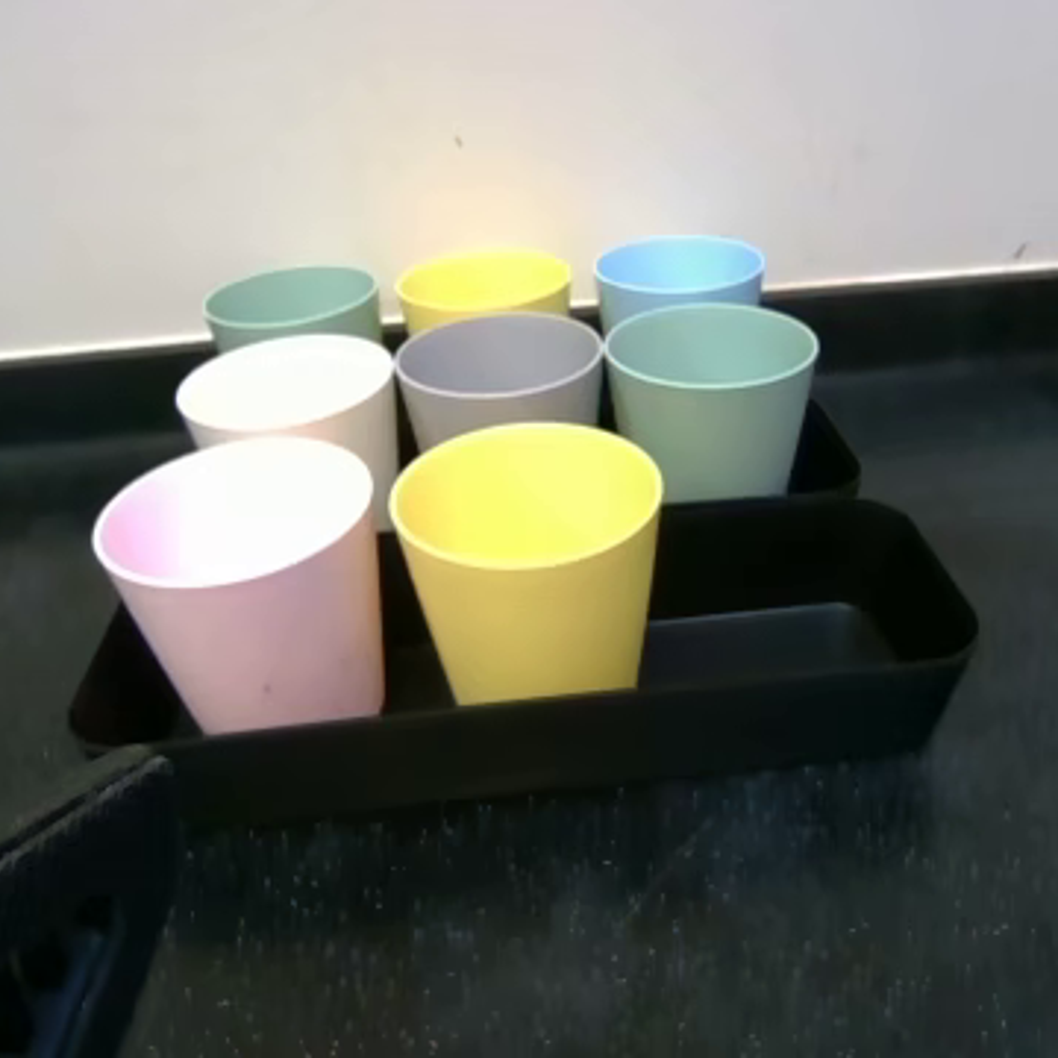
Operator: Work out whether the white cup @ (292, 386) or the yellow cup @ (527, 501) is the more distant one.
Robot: the white cup
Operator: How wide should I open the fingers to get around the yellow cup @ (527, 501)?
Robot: roughly 2.4 inches
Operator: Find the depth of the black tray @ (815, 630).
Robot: roughly 13.2 inches
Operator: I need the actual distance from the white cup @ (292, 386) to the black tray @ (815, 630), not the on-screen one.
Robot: roughly 8.3 inches
